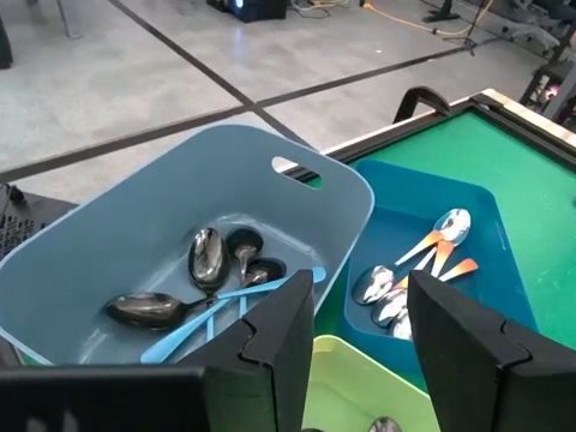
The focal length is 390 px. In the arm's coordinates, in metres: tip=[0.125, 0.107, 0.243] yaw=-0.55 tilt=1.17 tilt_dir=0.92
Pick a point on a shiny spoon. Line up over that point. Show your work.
Shiny spoon: at (208, 253)
Where the gripper would land: below the image
Offset right in the image ≈ -0.081 m
Offset up in the image ≈ 0.194 m
Image right, in the arm's axes = (cos(yaw), sin(yaw)) = (cos(-0.55), sin(-0.55)) = (0.853, -0.523)
Image up, in the arm's axes = (-sin(yaw), cos(yaw)) = (0.523, 0.853)
Move = offset right * image right + offset up * image up = -0.081 * (0.853, -0.523) + 0.194 * (0.523, 0.853) = (0.032, 0.208) m
Goal = tip + move = (0.125, 0.107) + (0.032, 0.208) = (0.157, 0.315) m
Length of the move = sqrt(0.032^2 + 0.208^2) = 0.210 m
Lined up to begin with (within 0.02 m)? 0.210 >= 0.02, so no
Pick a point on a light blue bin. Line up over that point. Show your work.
Light blue bin: at (109, 252)
Where the gripper would land: below the image
Offset right in the image ≈ -0.151 m
Offset up in the image ≈ 0.145 m
Image right, in the arm's axes = (cos(yaw), sin(yaw)) = (cos(-0.55), sin(-0.55)) = (0.853, -0.523)
Image up, in the arm's axes = (-sin(yaw), cos(yaw)) = (0.523, 0.853)
Move = offset right * image right + offset up * image up = -0.151 * (0.853, -0.523) + 0.145 * (0.523, 0.853) = (-0.053, 0.203) m
Goal = tip + move = (0.125, 0.107) + (-0.053, 0.203) = (0.072, 0.310) m
Length of the move = sqrt((-0.053)^2 + 0.203^2) = 0.210 m
Lined up to begin with (within 0.02 m)? 0.210 >= 0.02, so no
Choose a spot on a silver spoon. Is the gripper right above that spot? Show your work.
Silver spoon: at (373, 286)
Where the gripper would land: below the image
Offset right in the image ≈ 0.097 m
Offset up in the image ≈ 0.196 m
Image right, in the arm's axes = (cos(yaw), sin(yaw)) = (cos(-0.55), sin(-0.55)) = (0.853, -0.523)
Image up, in the arm's axes = (-sin(yaw), cos(yaw)) = (0.523, 0.853)
Move = offset right * image right + offset up * image up = 0.097 * (0.853, -0.523) + 0.196 * (0.523, 0.853) = (0.185, 0.116) m
Goal = tip + move = (0.125, 0.107) + (0.185, 0.116) = (0.310, 0.223) m
Length of the move = sqrt(0.185^2 + 0.116^2) = 0.218 m
Lined up (within 0.02 m)? 0.218 >= 0.02, so no
